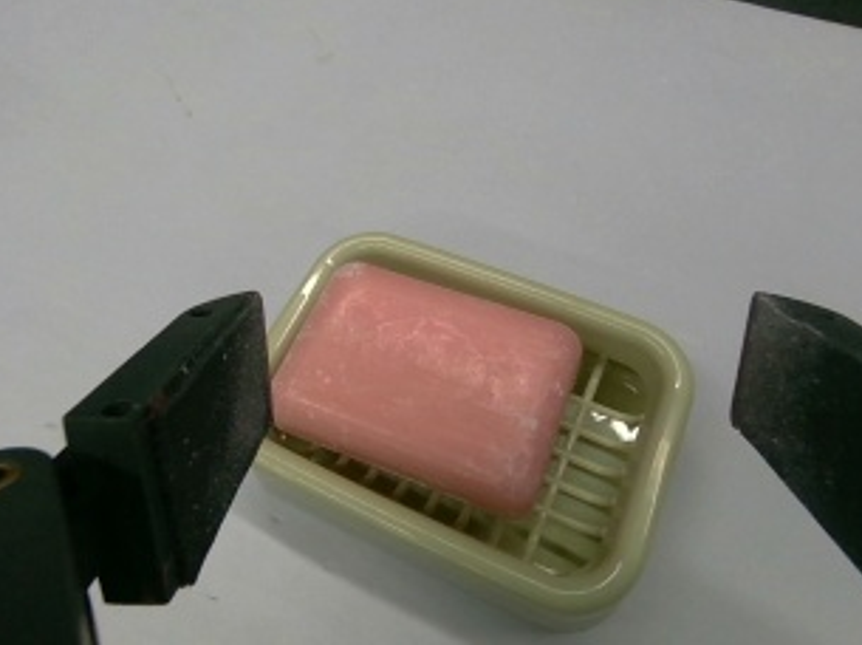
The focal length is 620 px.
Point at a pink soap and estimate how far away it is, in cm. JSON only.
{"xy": [425, 377], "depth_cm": 16.2}
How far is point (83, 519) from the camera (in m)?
0.066
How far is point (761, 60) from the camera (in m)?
0.281
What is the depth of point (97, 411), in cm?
6.5
